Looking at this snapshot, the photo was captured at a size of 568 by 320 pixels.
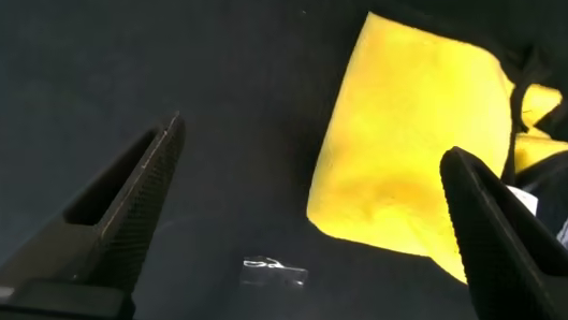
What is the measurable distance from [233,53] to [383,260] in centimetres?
22.1

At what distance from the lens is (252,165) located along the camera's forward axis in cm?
27.2

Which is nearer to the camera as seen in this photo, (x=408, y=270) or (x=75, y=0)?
(x=75, y=0)

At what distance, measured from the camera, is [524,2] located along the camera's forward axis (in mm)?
231

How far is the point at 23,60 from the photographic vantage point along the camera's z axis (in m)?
0.233

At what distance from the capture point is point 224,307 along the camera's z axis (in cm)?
33.4

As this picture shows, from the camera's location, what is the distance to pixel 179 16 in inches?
8.90

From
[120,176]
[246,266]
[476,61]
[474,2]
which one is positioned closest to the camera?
[120,176]

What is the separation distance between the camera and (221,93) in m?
0.248

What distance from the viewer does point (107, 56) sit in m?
0.234

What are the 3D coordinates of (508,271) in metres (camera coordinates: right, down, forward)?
(0.053, 0.026, 0.082)

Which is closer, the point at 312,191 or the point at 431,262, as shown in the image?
the point at 312,191

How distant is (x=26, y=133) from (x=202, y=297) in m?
0.205

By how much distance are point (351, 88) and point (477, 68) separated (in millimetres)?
73

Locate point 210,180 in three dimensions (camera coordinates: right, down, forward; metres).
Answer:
(-0.058, 0.017, 0.276)

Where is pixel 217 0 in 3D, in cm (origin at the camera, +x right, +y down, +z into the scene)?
(-4.3, -10.2, 22.3)

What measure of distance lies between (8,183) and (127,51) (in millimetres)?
152

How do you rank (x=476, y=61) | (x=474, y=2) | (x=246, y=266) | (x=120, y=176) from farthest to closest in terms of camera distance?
(x=246, y=266) > (x=474, y=2) > (x=476, y=61) > (x=120, y=176)

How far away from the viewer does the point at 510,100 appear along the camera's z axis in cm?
24.4

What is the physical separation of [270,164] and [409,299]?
19.9 cm

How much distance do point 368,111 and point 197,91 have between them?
11.9 centimetres

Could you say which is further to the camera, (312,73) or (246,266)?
(246,266)

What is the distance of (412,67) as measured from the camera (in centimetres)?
21.0
